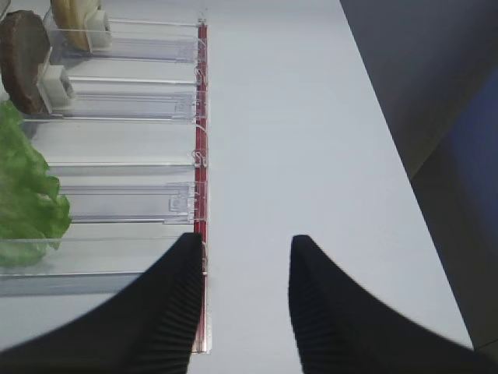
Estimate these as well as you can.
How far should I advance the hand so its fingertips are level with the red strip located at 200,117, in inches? 11.2 inches.
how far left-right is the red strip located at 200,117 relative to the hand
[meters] 0.051 meters to the left.
